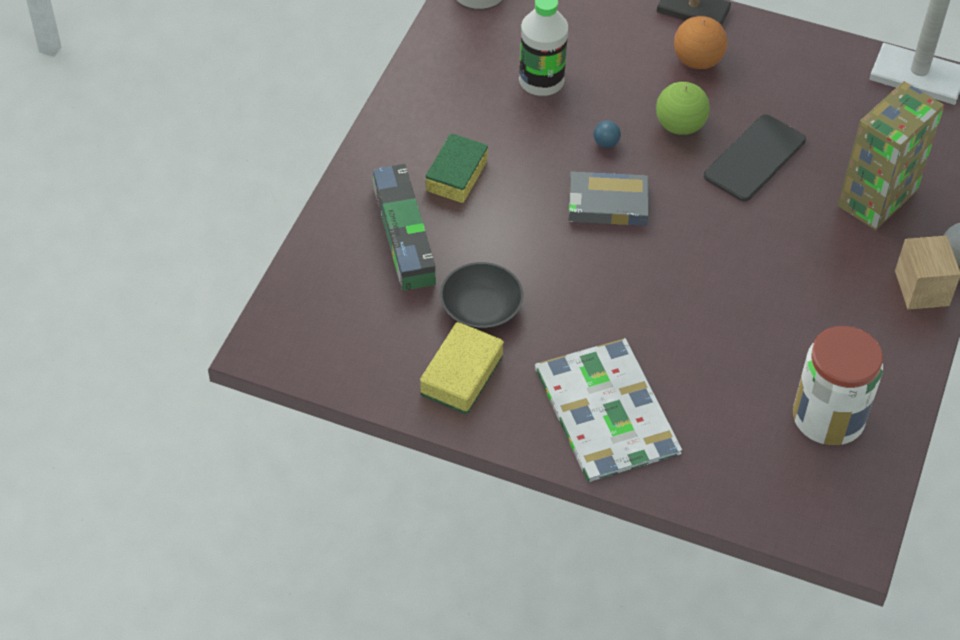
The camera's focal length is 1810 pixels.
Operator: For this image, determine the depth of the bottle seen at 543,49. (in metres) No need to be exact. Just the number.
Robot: 2.5
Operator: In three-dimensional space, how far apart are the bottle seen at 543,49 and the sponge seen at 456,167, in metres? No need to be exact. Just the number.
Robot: 0.2
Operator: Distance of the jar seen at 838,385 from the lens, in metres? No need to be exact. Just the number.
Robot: 2.1
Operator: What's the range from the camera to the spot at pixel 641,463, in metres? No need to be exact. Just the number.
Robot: 2.2
